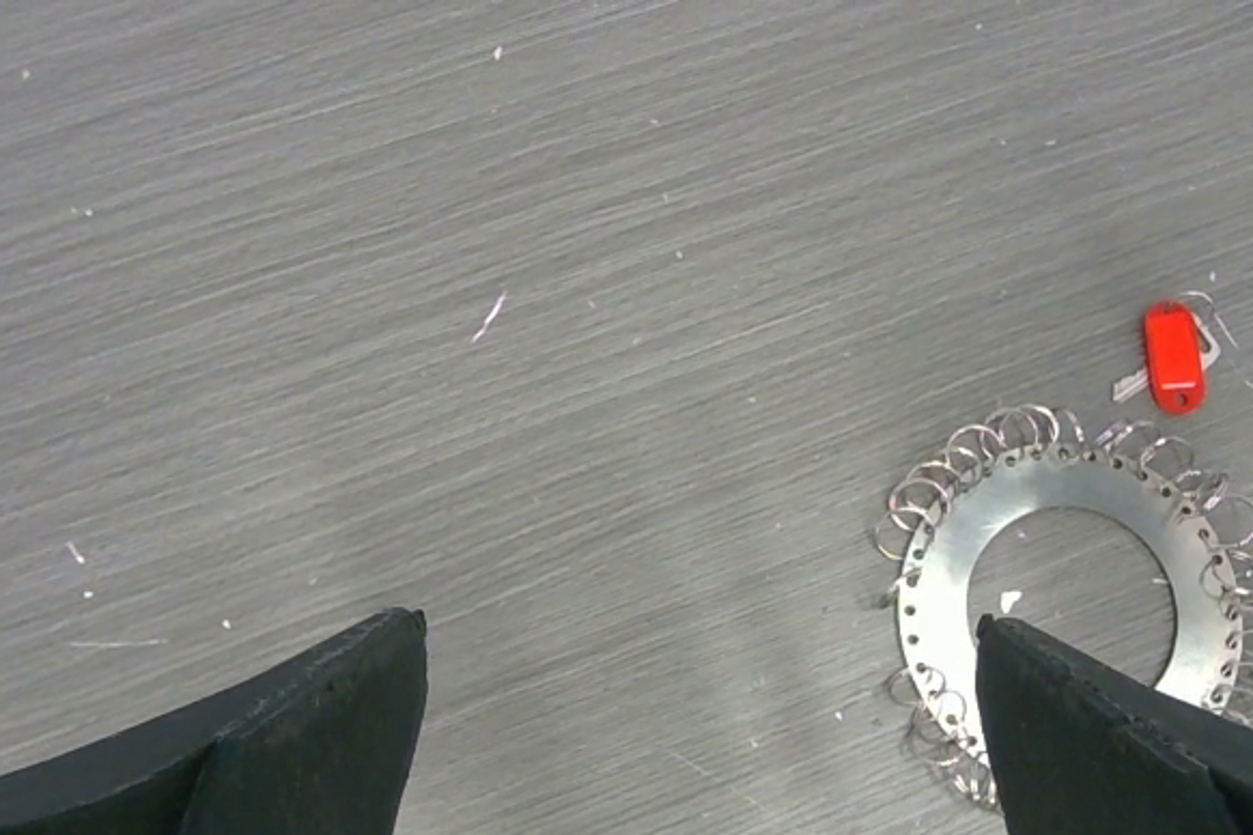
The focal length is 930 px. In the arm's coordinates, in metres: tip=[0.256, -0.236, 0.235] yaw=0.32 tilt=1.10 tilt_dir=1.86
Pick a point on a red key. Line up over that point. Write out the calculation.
Red key: at (1174, 338)
Going straight down, the gripper lands at: (675, 696)
Offset right in the image ≈ 0.207 m
Offset up in the image ≈ 0.147 m
Image right, in the arm's axes = (cos(yaw), sin(yaw)) = (cos(0.32), sin(0.32)) = (0.949, 0.315)
Image up, in the arm's axes = (-sin(yaw), cos(yaw)) = (-0.315, 0.949)
Move = offset right × image right + offset up × image up = 0.207 × (0.949, 0.315) + 0.147 × (-0.315, 0.949) = (0.150, 0.205) m
New position = tip + move = (0.256, -0.236) + (0.150, 0.205) = (0.406, -0.031) m
Length of the move = √(0.150² + 0.205²) = 0.254 m
Lined up already (within 0.02 m)? 0.254 ≥ 0.02, so no
